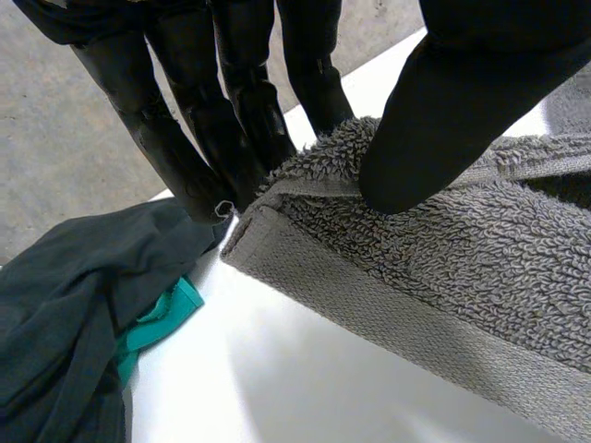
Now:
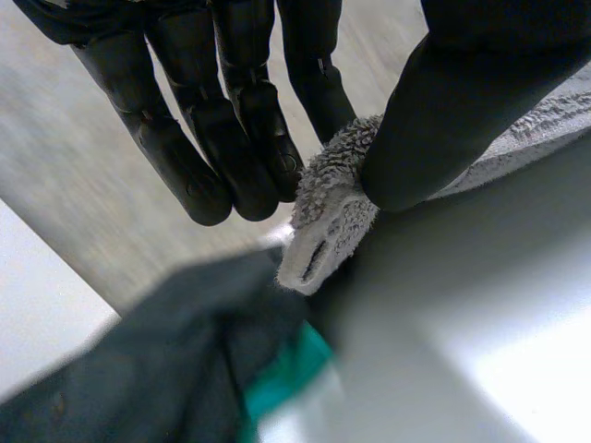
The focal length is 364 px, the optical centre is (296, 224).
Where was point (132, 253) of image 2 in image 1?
[17, 201]
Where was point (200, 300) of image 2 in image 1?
[88, 257]
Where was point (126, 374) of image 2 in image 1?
[14, 319]
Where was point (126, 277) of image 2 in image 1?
[9, 226]
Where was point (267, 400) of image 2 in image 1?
[145, 338]
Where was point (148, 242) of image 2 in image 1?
[35, 191]
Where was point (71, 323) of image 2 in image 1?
out of view
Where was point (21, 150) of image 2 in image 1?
out of view
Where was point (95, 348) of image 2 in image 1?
out of view
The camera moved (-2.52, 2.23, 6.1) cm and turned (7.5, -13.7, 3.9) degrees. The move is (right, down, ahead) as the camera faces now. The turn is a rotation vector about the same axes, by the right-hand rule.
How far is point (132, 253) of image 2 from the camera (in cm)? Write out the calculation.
Same point in image 1: (17, 201)
Lens distortion: small
With the camera's turn undone = (17, 201) rotated by (-7.5, 13.7, -3.9) degrees = (136, 263)
Disparity in y = 263 − 253 = 10 px
Pixels from centre = 263 − 224 = 39 px
Depth = (focal length × move down − pixels from centre × move ahead) ÷ disparity = (364 × 2.23 − 39 × 6.1) ÷ 10 = (811.72 − 237.9) ÷ 10 = 573.82 ÷ 10 = 57.4 cm
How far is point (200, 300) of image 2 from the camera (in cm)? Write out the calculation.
Same point in image 1: (88, 257)
Lens distortion: small
With the camera's turn undone = (88, 257) rotated by (-7.5, 13.7, -3.9) degrees = (192, 311)
Disparity in y = 311 − 300 = 11 px
Pixels from centre = 311 − 224 = 87 px
Depth = (focal length × move down − pixels from centre × move ahead) ÷ disparity = (364 × 2.23 − 87 × 6.1) ÷ 11 = (811.72 − 530.7) ÷ 11 = 281.02 ÷ 11 = 25.5 cm
